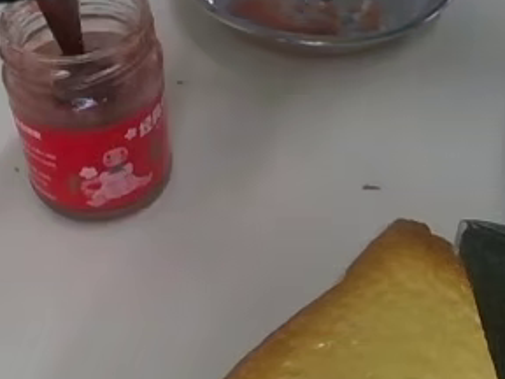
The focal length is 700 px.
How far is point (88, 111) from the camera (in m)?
0.23
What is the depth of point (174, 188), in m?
0.28
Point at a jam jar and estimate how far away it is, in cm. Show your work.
Position in the image: (88, 111)
Opposite edges: (14, 121), (161, 89)
Size in pixels = sqrt((161 - 14)**2 + (121 - 89)**2) = 150 px
Real size ~ 5.1 cm
Depth = focal length * real size / size in pixels = 700 * 5.1 / 150 = 23.8 cm
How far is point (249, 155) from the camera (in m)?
0.29
